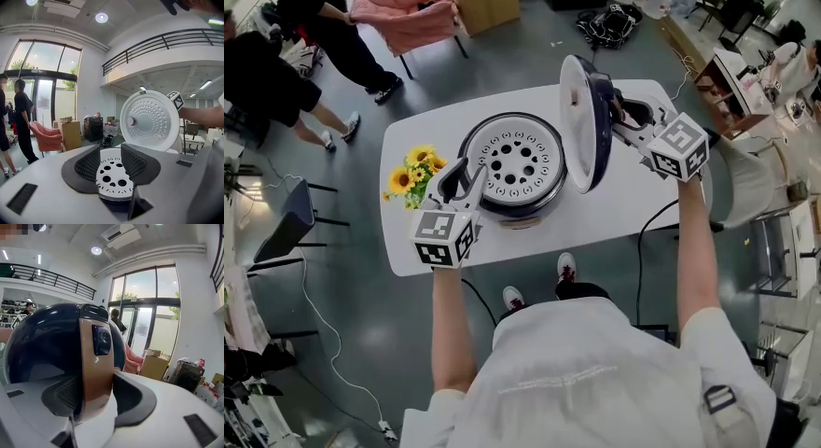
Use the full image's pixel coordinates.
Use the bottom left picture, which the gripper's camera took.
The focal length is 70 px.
Input: Is the surface at x=132, y=314 more than 200 cm from where the picture was taken?
Output: yes
Input: Taking depth into account, what's the distance between the surface at x=166, y=340 and the surface at x=131, y=340? (in centimetres)
Output: 138 cm
Input: Is the gap between the camera and the surface at x=165, y=329 smaller than 100 cm?
Output: no
Input: Please determine whether the surface at x=157, y=326 is closer to the camera than the surface at x=105, y=301.
Output: yes
